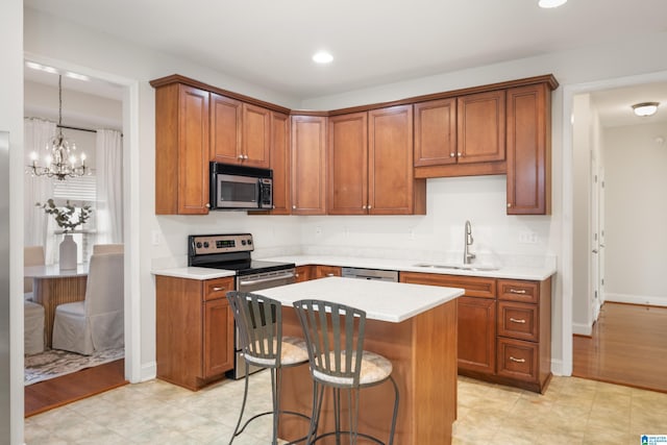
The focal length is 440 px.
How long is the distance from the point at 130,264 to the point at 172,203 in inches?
23.1

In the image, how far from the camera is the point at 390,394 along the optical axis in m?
2.17

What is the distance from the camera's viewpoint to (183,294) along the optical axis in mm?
3406

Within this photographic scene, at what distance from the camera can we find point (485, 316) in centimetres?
345

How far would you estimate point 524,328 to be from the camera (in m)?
3.30

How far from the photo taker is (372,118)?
4430 mm

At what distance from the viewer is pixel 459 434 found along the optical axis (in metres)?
2.67

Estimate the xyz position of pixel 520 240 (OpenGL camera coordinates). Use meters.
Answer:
(1.66, -0.16, -3.88)

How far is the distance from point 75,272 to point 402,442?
12.5 feet

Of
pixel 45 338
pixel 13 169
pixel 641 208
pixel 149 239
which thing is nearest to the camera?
pixel 13 169

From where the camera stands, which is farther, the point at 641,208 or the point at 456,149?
the point at 641,208

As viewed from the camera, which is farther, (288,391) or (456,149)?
(456,149)

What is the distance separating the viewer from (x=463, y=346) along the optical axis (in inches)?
140

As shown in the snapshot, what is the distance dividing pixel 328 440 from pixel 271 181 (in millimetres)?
2597

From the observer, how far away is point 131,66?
11.6 feet

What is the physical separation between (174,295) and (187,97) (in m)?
1.59

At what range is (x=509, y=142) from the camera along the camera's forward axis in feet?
12.0

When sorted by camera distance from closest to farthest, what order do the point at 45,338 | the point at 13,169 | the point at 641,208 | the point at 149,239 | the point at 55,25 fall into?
1. the point at 13,169
2. the point at 55,25
3. the point at 149,239
4. the point at 45,338
5. the point at 641,208

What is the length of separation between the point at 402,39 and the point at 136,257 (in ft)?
9.02

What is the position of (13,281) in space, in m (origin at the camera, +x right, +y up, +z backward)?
(-1.74, -0.32, -2.39)

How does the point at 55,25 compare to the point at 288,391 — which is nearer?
the point at 288,391

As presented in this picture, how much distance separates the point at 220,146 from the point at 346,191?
1398 mm

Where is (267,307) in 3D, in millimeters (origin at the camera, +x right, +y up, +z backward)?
(-316, -408, -2094)
